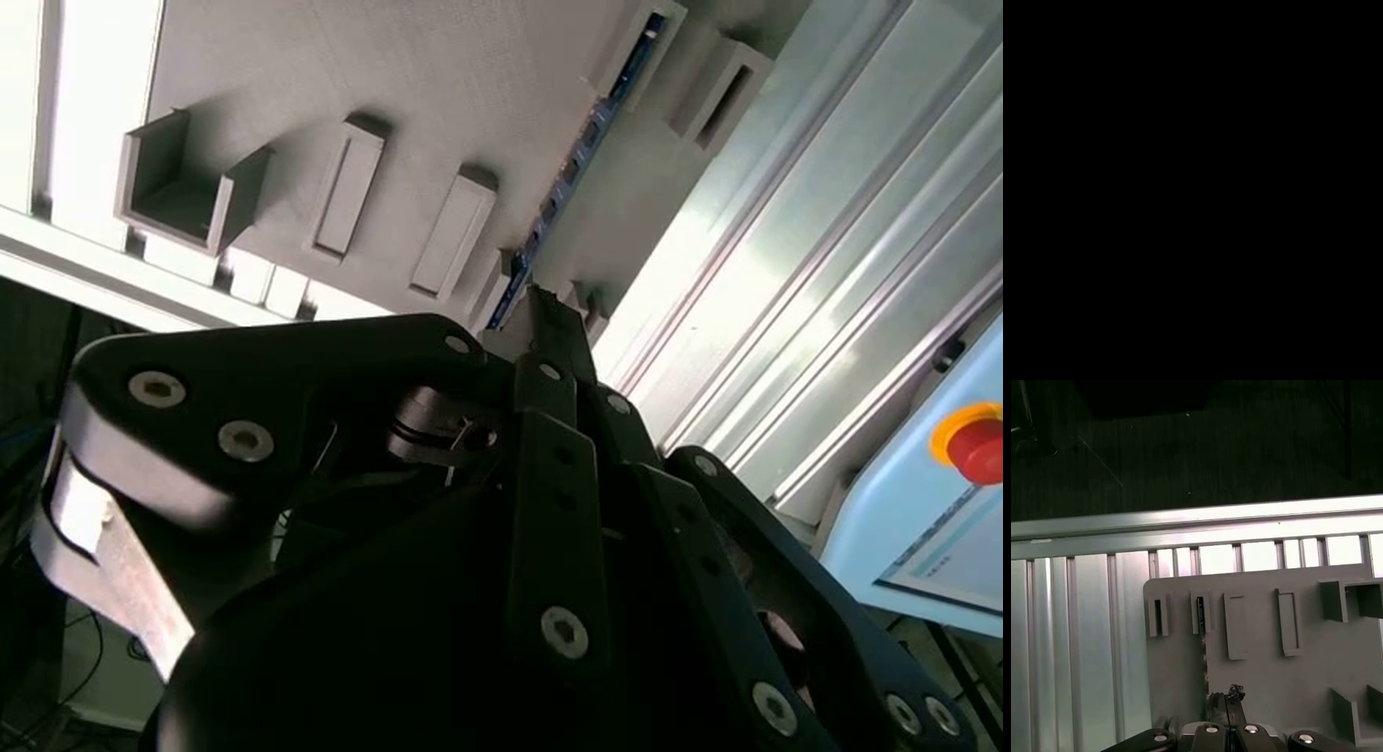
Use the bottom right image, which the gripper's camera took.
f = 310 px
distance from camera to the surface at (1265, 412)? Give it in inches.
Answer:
I'd say 44.4 inches.
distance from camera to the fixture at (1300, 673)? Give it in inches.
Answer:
I'd say 10.6 inches.
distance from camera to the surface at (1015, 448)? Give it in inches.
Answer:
I'd say 45.7 inches.
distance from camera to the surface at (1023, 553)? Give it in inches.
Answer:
I'd say 11.4 inches.
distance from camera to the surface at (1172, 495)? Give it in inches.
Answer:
I'd say 43.7 inches.
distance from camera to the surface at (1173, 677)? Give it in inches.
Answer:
I'd say 10.8 inches.
